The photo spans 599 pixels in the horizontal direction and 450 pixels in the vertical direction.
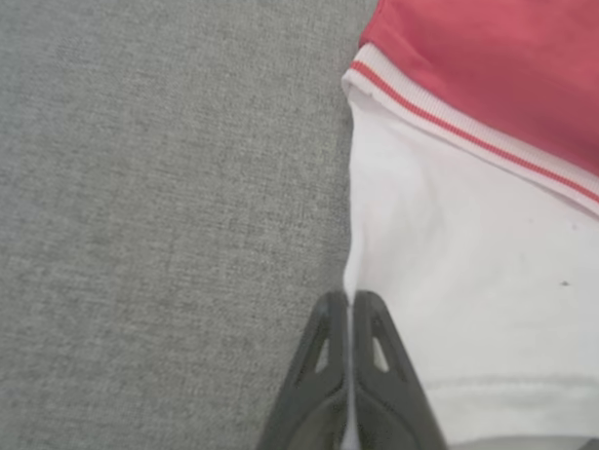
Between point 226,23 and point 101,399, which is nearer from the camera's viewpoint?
point 101,399

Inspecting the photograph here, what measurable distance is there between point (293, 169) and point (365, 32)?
0.191 feet

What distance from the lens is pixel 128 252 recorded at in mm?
128

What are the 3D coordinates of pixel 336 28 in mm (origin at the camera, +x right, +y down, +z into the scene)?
(14, -73, 192)

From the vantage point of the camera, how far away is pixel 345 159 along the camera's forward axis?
6.20 inches

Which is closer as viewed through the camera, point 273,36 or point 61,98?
point 61,98

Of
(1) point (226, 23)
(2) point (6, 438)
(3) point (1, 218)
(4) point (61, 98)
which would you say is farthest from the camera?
(1) point (226, 23)

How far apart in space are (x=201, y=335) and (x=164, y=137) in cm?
6.0

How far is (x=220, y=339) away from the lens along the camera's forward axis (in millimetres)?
121

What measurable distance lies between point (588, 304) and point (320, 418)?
0.100 meters

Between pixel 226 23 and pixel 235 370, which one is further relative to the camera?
pixel 226 23

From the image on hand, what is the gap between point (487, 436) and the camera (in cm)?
11.3

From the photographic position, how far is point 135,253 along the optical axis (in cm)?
12.8

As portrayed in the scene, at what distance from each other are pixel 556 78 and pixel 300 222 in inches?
3.61

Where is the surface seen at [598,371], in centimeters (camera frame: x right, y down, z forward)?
(7.8, 3.8, 12.1)

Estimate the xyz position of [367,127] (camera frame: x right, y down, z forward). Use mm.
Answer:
(22, -30, 159)

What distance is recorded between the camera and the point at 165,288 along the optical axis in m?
0.125

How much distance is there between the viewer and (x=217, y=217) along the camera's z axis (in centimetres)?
13.8

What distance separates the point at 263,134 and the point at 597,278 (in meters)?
0.109

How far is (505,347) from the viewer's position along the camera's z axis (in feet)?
0.401

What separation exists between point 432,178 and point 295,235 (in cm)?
4.6

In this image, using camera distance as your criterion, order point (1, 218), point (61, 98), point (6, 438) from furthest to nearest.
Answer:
point (61, 98) → point (1, 218) → point (6, 438)

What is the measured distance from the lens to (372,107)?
16.4 centimetres
